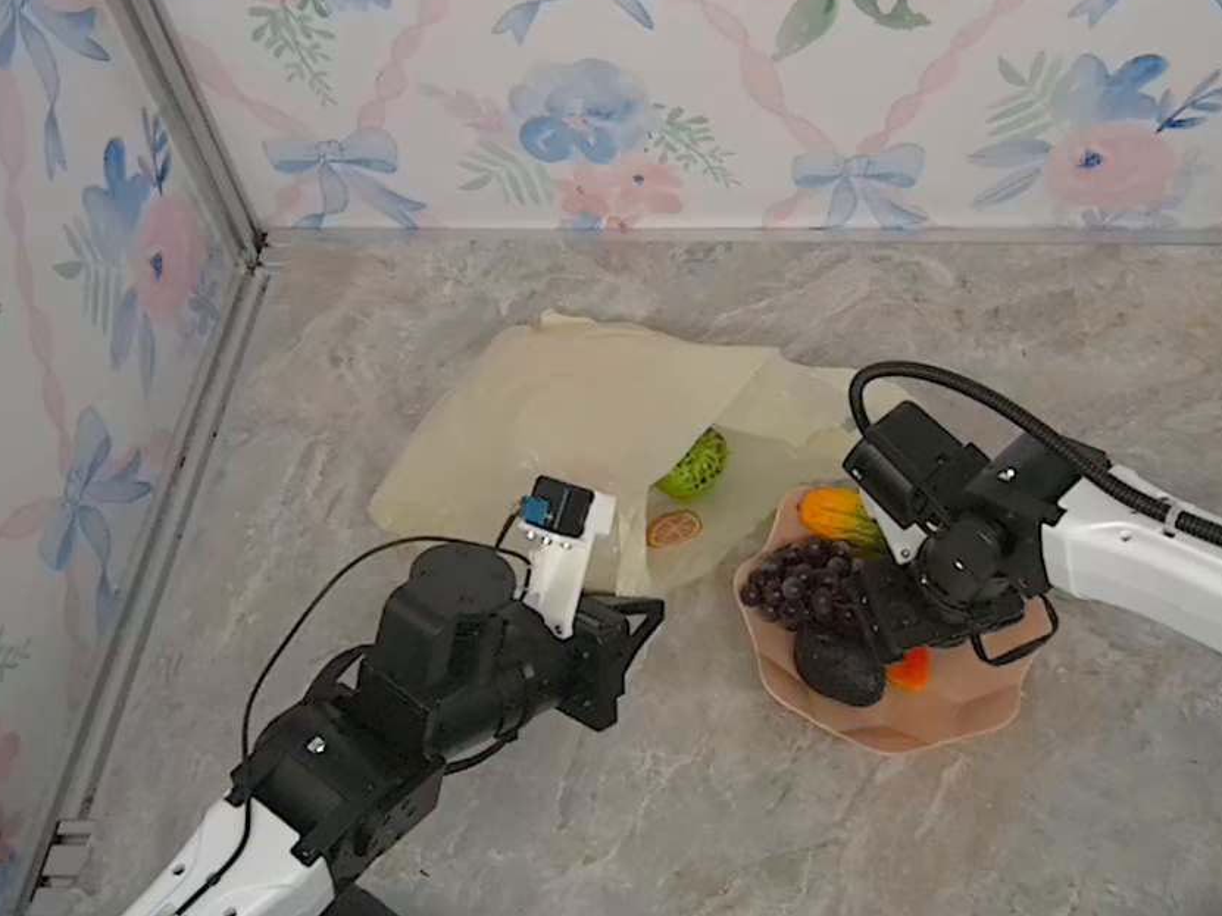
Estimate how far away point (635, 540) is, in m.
0.768
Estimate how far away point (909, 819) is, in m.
0.849
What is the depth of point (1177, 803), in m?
0.855
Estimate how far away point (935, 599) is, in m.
0.731
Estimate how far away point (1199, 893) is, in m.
0.815
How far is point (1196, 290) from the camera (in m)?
1.203
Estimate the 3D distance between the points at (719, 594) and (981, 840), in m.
0.282
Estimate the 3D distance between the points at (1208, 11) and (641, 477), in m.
0.734
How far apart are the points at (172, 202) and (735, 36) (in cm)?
60.3
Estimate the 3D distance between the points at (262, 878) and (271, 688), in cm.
11.0
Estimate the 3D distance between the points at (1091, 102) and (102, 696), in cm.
110.0
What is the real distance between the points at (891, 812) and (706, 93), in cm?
70.6
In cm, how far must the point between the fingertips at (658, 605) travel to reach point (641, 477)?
9.4
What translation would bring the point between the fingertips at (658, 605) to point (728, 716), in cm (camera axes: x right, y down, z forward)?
5.1, 12.2, 13.4
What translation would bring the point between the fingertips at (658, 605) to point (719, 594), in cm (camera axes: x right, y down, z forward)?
4.5, 3.6, 19.5
